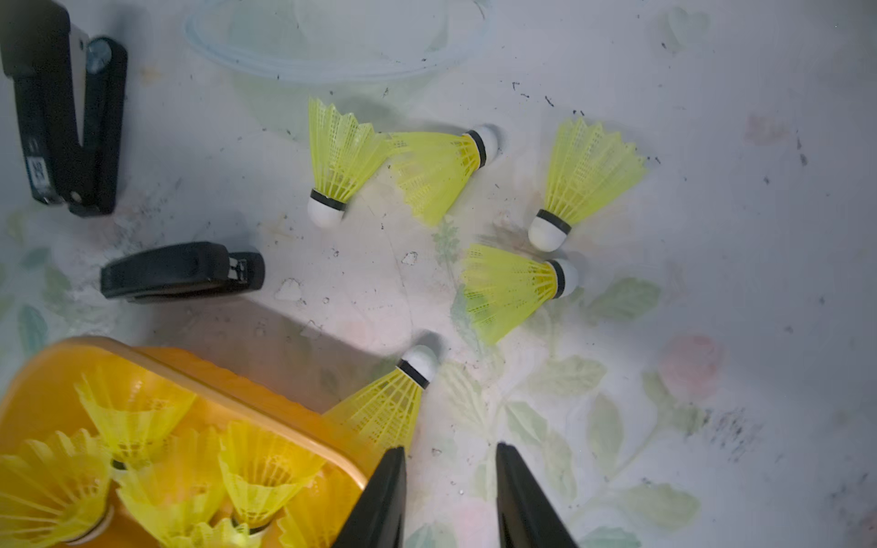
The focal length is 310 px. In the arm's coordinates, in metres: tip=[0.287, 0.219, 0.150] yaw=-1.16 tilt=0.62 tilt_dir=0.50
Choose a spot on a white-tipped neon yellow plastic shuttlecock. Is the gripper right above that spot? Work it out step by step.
White-tipped neon yellow plastic shuttlecock: pixel (348, 151)
Spot straight below the gripper: (454, 382)
Offset right in the picture ≈ -0.077 m
Offset up in the picture ≈ 0.158 m
Picture right, in the arm's axes = (cos(yaw), sin(yaw)) = (cos(-1.16), sin(-1.16)) = (0.399, -0.917)
Picture up, in the arm's axes = (-sin(yaw), cos(yaw)) = (0.917, 0.399)
Move = offset right · picture right + offset up · picture up = -0.077 · (0.399, -0.917) + 0.158 · (0.917, 0.399) = (0.114, 0.134) m
Target = tip + move = (0.287, 0.219) + (0.114, 0.134) = (0.401, 0.353) m
Distance to move = √(0.114² + 0.134²) = 0.176 m
Lined up (within 0.02 m)? 0.176 ≥ 0.02, so no
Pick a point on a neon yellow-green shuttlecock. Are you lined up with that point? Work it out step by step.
Neon yellow-green shuttlecock: pixel (269, 469)
Spot straight below the gripper: (454, 382)
Offset right in the picture ≈ -0.113 m
Offset up in the picture ≈ -0.044 m
Picture right, in the arm's axes = (cos(yaw), sin(yaw)) = (cos(-1.16), sin(-1.16)) = (0.399, -0.917)
Picture up, in the arm's axes = (-sin(yaw), cos(yaw)) = (0.917, 0.399)
Move = offset right · picture right + offset up · picture up = -0.113 · (0.399, -0.917) + (-0.044) · (0.917, 0.399) = (-0.085, 0.086) m
Target = tip + move = (0.287, 0.219) + (-0.085, 0.086) = (0.202, 0.305) m
Distance to move = √((-0.085)² + 0.086²) = 0.121 m
Lined up (within 0.02 m)? 0.121 ≥ 0.02, so no
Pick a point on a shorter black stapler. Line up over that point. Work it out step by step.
Shorter black stapler: pixel (184, 271)
Spot straight below the gripper: (454, 382)
Offset right in the picture ≈ -0.185 m
Offset up in the picture ≈ 0.073 m
Picture right, in the arm's axes = (cos(yaw), sin(yaw)) = (cos(-1.16), sin(-1.16)) = (0.399, -0.917)
Picture up, in the arm's axes = (-sin(yaw), cos(yaw)) = (0.917, 0.399)
Move = offset right · picture right + offset up · picture up = -0.185 · (0.399, -0.917) + 0.073 · (0.917, 0.399) = (-0.007, 0.199) m
Target = tip + move = (0.287, 0.219) + (-0.007, 0.199) = (0.280, 0.418) m
Distance to move = √((-0.007)² + 0.199²) = 0.199 m
Lined up to begin with (within 0.02 m)? 0.199 ≥ 0.02, so no
